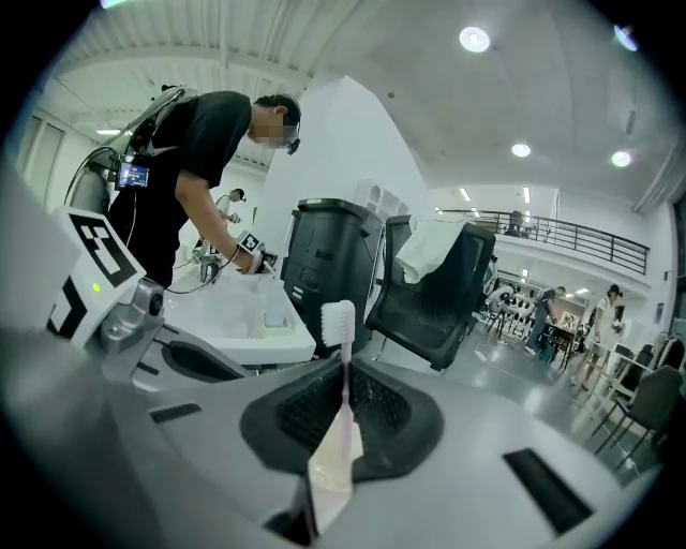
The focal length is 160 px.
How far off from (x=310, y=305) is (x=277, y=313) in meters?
0.463

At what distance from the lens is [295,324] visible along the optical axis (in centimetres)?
47.7

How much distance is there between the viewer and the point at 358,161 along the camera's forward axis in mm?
2032

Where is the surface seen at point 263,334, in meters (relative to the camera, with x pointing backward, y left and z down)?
(-0.390, 0.223, 0.147)

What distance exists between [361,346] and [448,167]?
6471 mm

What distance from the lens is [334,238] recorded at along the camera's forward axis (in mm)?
896

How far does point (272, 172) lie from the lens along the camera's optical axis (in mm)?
1001

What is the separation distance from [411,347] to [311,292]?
627mm

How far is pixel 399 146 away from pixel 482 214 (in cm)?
425.6

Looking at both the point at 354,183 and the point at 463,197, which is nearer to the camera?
the point at 354,183

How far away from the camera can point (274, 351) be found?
1.144 ft

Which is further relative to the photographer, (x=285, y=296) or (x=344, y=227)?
(x=344, y=227)

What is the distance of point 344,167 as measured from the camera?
193.3cm

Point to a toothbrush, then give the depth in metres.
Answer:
(339, 321), 0.103 metres

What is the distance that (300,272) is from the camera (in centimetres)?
101.2

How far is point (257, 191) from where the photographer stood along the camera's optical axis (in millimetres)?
3471

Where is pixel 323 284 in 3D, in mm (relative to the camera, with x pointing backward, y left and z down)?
(-925, 137, 34)

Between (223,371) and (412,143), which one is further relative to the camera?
(412,143)
